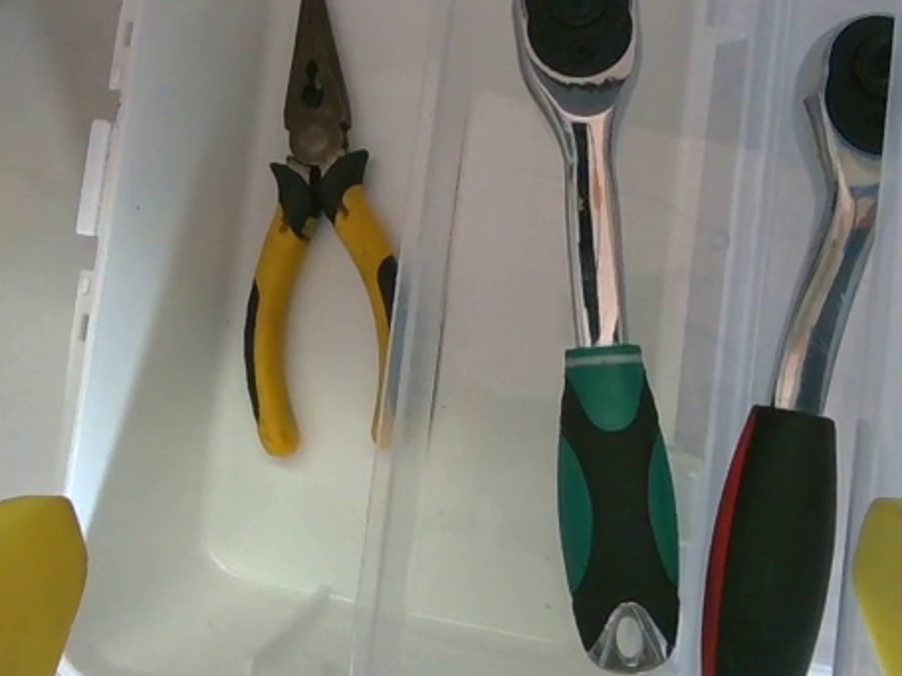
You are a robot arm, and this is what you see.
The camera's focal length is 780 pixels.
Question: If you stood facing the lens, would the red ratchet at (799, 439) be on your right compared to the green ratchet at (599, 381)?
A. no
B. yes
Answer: A

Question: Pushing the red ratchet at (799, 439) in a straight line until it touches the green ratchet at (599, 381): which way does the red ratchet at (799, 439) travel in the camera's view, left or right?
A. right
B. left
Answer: B

